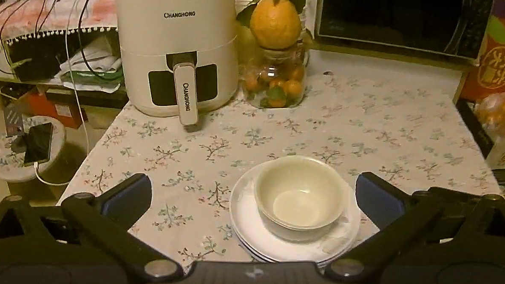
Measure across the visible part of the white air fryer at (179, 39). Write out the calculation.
Real span ≈ 21.8 cm
Endpoints: (120, 41), (236, 38)
Span in the image = √((236 - 120)² + (41 - 38)²) = 116 px
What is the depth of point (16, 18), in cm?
82.5
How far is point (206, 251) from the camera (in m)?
0.371
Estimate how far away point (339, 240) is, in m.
0.362
